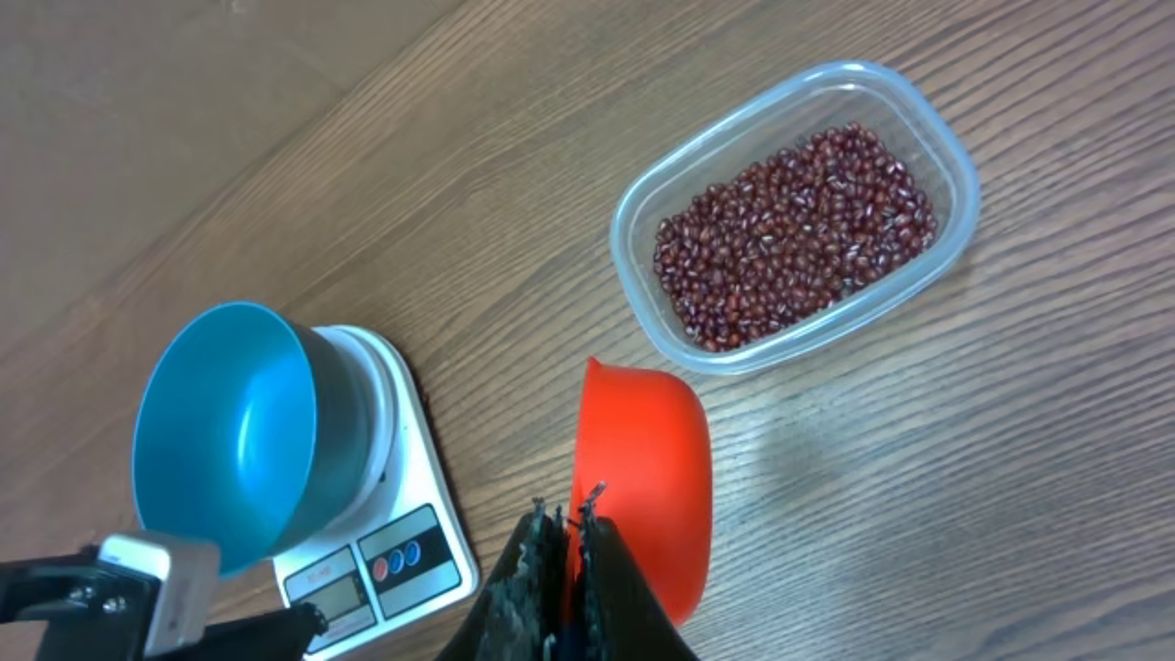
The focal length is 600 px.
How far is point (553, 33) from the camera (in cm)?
44.7
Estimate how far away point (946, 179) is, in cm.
26.0
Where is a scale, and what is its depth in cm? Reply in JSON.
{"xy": [386, 568], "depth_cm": 39.3}
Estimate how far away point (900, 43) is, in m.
0.341
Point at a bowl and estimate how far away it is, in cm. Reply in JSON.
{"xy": [841, 92], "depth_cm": 28.6}
